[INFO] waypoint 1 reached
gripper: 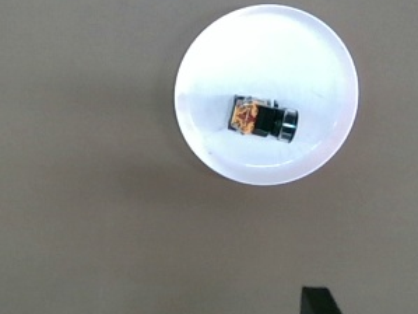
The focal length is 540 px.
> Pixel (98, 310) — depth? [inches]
24.8 inches
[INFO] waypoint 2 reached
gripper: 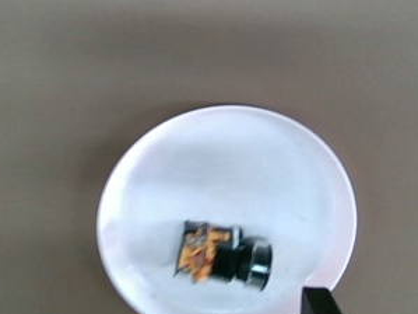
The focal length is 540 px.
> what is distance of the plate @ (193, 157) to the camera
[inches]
15.6 inches
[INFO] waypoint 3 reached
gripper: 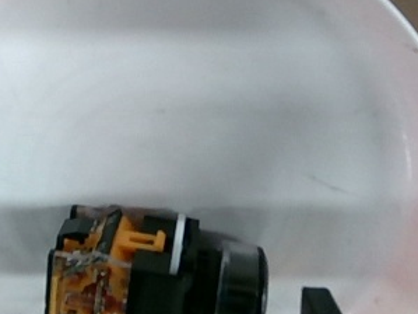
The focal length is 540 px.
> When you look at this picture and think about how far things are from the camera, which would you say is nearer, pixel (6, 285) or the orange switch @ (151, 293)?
the orange switch @ (151, 293)
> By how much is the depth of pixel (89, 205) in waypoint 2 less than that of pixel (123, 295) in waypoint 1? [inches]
8.7 inches
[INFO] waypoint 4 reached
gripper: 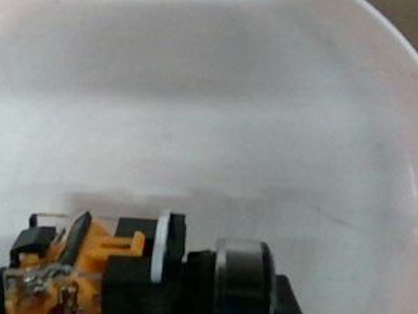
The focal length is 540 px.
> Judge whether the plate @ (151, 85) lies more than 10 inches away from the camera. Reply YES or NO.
NO
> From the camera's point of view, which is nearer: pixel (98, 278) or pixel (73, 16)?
pixel (98, 278)
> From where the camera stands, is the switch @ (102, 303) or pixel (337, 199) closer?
the switch @ (102, 303)
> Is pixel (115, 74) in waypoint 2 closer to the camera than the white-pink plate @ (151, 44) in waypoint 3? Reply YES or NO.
NO
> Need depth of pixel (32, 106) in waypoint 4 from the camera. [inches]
6.5 inches
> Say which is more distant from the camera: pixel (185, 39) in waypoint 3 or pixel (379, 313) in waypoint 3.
pixel (379, 313) in waypoint 3
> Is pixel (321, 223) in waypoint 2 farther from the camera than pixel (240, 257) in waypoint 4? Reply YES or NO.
YES
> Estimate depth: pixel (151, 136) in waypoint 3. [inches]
6.9 inches
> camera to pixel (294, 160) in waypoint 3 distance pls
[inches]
7.1 inches
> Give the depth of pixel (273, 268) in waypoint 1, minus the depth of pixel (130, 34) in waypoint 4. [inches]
18.2 inches
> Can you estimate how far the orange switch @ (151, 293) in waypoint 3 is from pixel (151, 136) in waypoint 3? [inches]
1.9 inches
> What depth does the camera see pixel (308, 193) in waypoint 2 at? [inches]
16.2 inches
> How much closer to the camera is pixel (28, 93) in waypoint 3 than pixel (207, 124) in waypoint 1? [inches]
16.0 inches
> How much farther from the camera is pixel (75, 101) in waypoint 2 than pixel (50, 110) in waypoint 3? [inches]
8.2 inches
